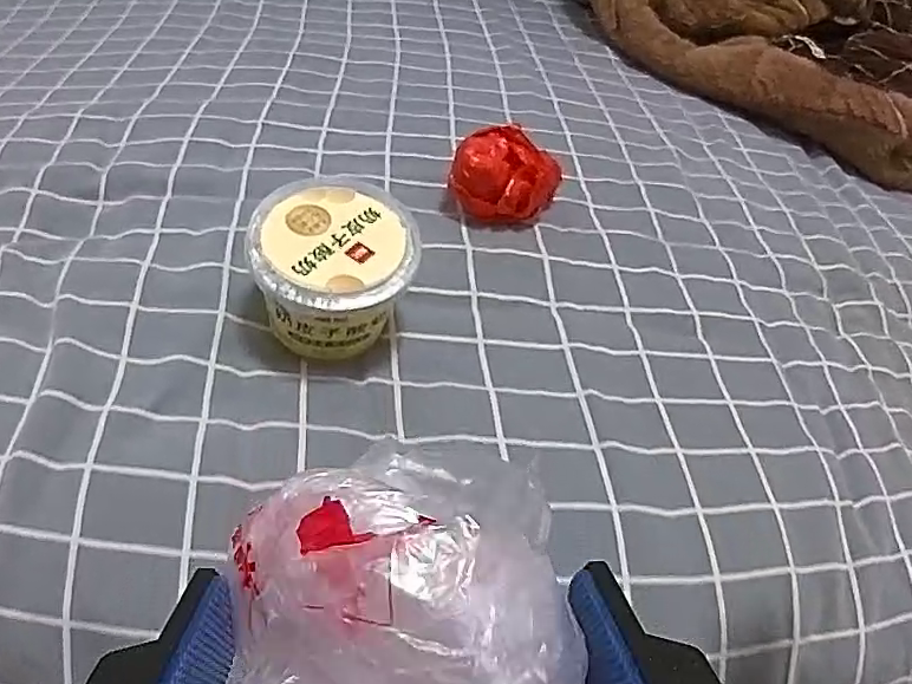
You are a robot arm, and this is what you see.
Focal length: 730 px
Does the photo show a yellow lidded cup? yes
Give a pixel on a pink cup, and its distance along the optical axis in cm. I don't see a pink cup.
